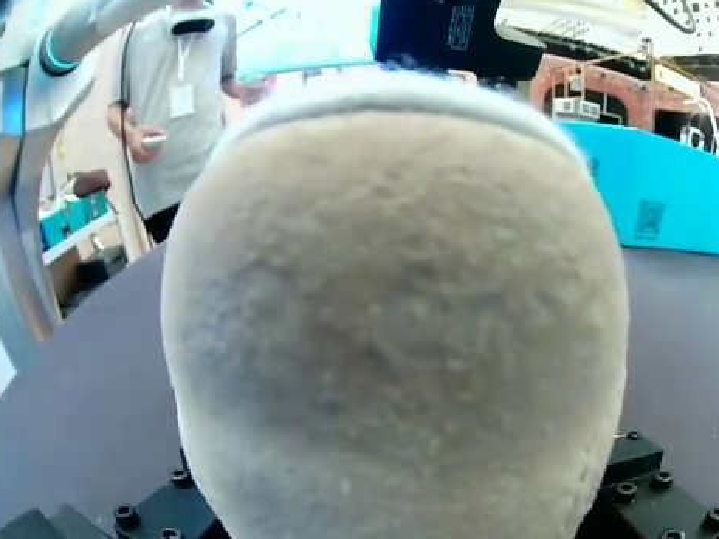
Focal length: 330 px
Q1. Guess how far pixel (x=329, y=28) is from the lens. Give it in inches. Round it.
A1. 46in

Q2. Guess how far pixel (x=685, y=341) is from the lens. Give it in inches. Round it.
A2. 5in

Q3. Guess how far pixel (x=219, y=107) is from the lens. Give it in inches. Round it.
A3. 36in

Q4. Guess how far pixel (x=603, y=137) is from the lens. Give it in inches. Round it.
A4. 12in

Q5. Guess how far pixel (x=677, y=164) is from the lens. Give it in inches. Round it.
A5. 9in

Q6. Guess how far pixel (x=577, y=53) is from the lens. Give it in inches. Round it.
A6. 147in

